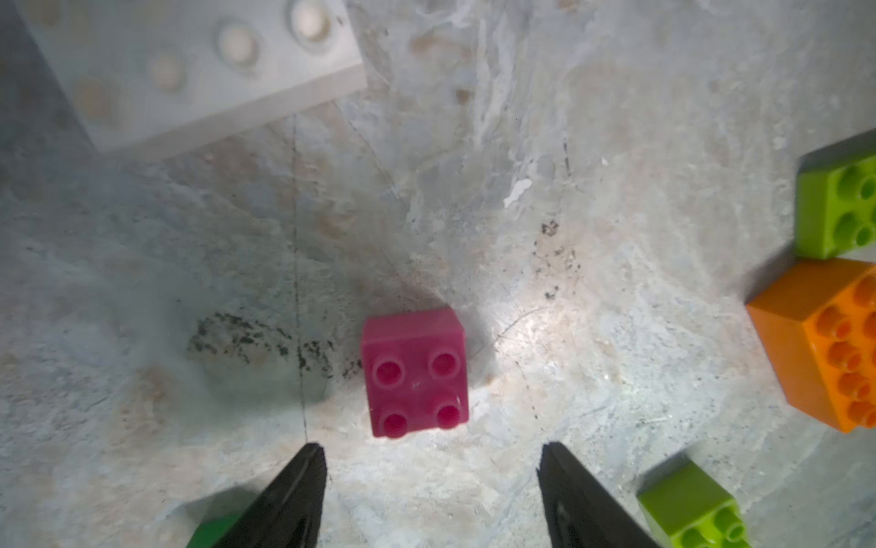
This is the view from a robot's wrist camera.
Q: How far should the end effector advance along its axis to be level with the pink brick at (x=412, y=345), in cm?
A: Estimated 1.3cm.
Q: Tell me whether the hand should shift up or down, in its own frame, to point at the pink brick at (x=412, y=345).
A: Go up.
